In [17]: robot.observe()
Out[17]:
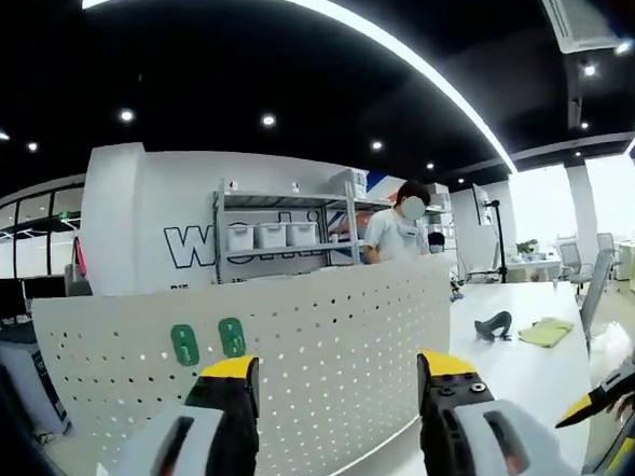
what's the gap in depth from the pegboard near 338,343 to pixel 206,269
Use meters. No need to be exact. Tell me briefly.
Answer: Pixel 206,269 is 2.1 m farther back.
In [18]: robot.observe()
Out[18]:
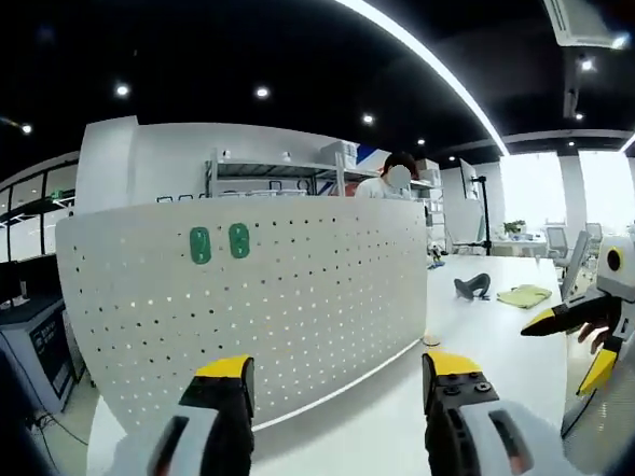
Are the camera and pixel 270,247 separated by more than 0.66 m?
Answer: No.
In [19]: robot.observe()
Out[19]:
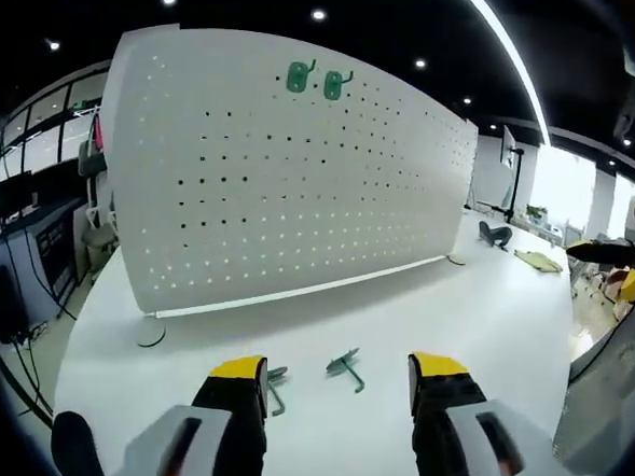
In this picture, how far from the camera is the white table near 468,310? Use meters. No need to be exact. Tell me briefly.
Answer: Looks like 0.3 m.
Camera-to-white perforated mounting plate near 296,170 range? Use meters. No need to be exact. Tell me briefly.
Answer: That's 0.3 m.
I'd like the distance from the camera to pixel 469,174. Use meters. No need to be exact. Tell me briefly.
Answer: About 0.5 m.
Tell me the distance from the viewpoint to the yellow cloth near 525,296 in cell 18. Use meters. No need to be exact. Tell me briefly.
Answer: Estimated at 0.6 m.
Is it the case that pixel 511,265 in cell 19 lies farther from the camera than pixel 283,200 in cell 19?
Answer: Yes.
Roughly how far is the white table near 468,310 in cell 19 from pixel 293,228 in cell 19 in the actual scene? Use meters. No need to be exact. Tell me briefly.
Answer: Just about 0.3 m.
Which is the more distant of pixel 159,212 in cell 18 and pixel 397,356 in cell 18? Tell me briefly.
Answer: Pixel 397,356 in cell 18 is the more distant one.
